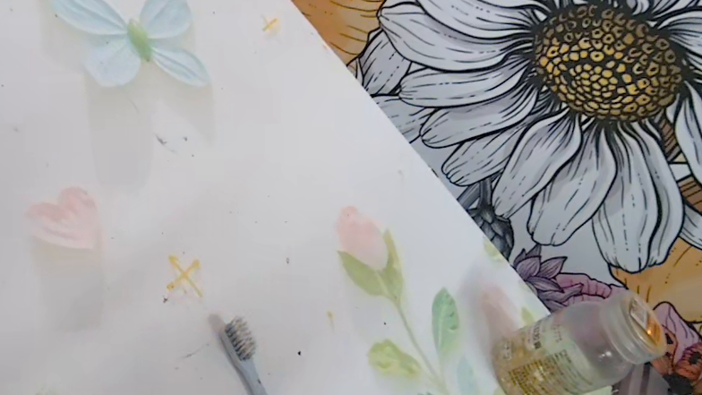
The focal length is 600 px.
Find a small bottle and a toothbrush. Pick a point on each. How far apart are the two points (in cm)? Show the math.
Small bottle: pixel (577, 352), depth ≈ 38.1 cm
Toothbrush: pixel (236, 337), depth ≈ 31.3 cm
Gap across the image ≈ 21.3 cm
Depth gap = 38.1 - 31.3 = 6.8 cm
Total distance = √(gap across the image² + depth gap²) = √(21.3² + 6.8²) = 22.4 cm
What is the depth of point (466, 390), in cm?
40.1
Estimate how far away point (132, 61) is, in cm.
38.3
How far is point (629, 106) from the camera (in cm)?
46.5
